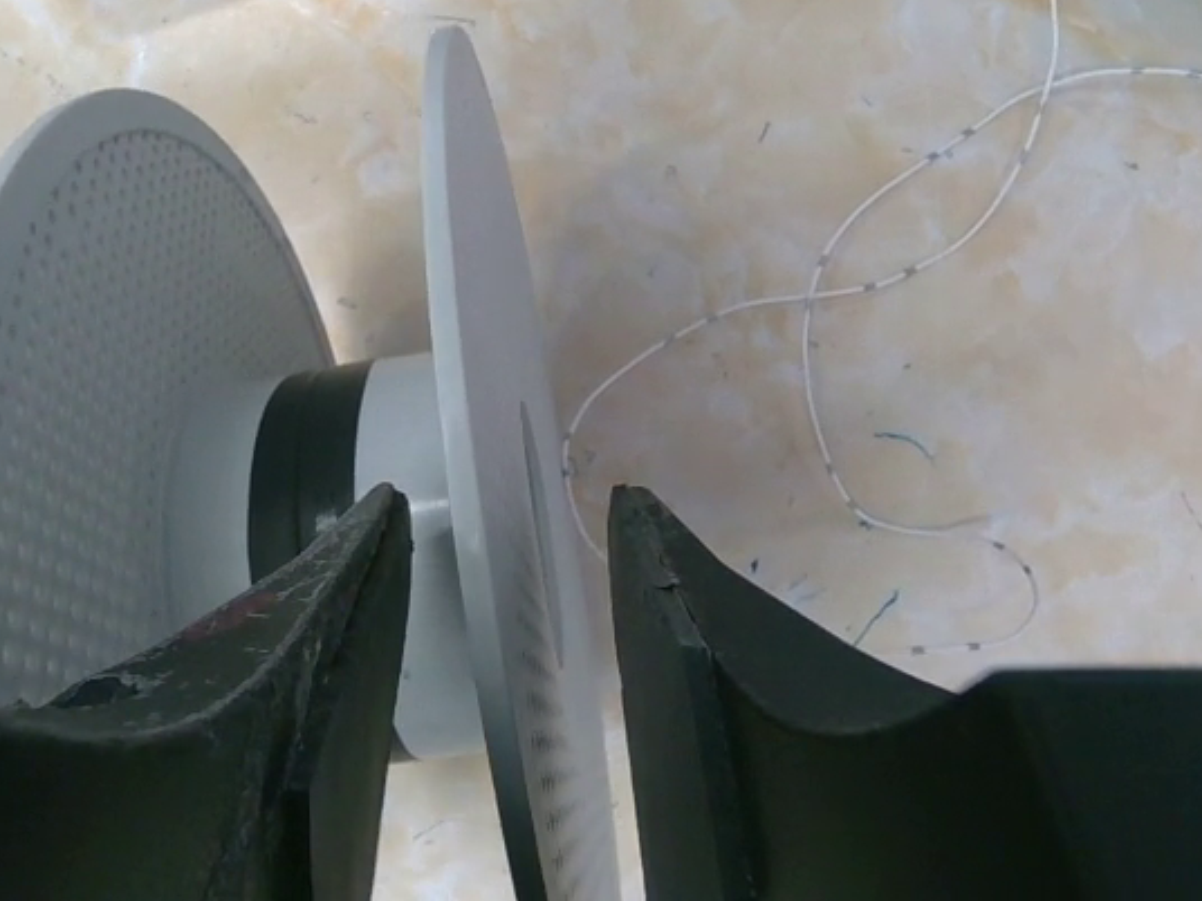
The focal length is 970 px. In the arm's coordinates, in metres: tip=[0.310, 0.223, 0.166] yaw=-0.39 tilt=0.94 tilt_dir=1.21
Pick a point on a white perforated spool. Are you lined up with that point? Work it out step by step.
White perforated spool: pixel (124, 299)
Going straight down, the gripper lands at: (513, 505)
Error right in the picture ≈ -0.066 m
Error up in the picture ≈ 0.034 m
Picture right, in the arm's axes = (cos(yaw), sin(yaw)) = (cos(-0.39), sin(-0.39)) = (0.925, -0.380)
Picture up, in the arm's axes = (-sin(yaw), cos(yaw)) = (0.380, 0.925)
Move = error right × picture right + error up × picture up = -0.066 × (0.925, -0.380) + 0.034 × (0.380, 0.925) = (-0.048, 0.057) m
New position = tip + move = (0.310, 0.223) + (-0.048, 0.057) = (0.262, 0.280) m
Distance to move = √((-0.048)² + 0.057²) = 0.075 m
Lined up (within 0.02 m)? 0.075 ≥ 0.02, so no
